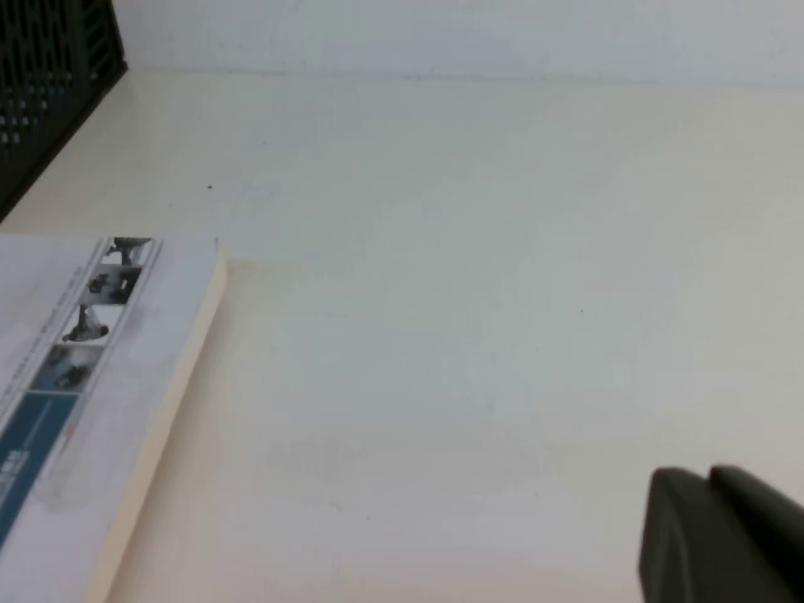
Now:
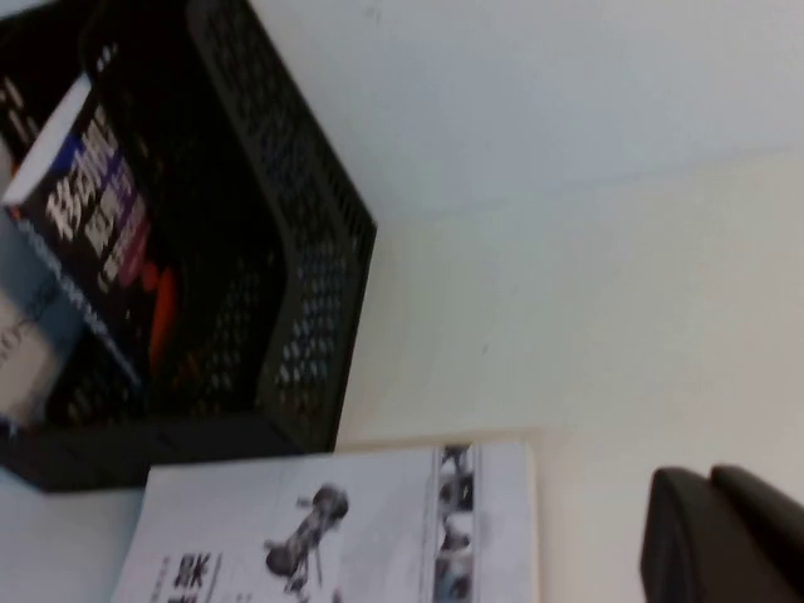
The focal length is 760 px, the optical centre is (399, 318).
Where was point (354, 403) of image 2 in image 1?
[22, 202]
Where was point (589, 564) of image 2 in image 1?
[252, 374]
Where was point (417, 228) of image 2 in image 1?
[173, 77]
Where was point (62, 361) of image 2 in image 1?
out of view
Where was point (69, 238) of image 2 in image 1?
out of view
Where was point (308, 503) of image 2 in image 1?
out of view
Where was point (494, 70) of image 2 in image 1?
out of view
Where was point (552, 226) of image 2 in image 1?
[321, 102]
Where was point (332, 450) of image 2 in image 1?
out of view
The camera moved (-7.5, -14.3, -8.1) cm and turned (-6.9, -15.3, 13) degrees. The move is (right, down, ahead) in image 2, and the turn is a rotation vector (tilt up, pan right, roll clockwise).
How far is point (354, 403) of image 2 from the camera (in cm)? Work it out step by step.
In image 1: (22, 202)
Lens distortion: small
With the camera's turn undone = (22, 202) rotated by (6.9, 15.3, -13) degrees = (220, 182)
Parallax in y = 182 - 403 = -221 px
Pixels from centre = 182 - 318 = -136 px
Depth = (focal length * move down - pixels from centre * move ahead) / parallax = (760 * (-14.3) - (-136) * (-8.1)) / (-221) = (-10868 - 1101.6) / (-221) = -11969.6 / (-221) = 54.2 cm
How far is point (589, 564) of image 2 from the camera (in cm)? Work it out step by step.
In image 1: (252, 374)
Lens distortion: small
With the camera's turn undone = (252, 374) rotated by (6.9, 15.3, -13) degrees = (461, 291)
Parallax in y = 291 - 564 = -273 px
Pixels from centre = 291 - 318 = -27 px
Depth = (focal length * move down - pixels from centre * move ahead) / parallax = (760 * (-14.3) - (-27) * (-8.1)) / (-273) = (-10868 - 218.7) / (-273) = -11086.7 / (-273) = 40.6 cm
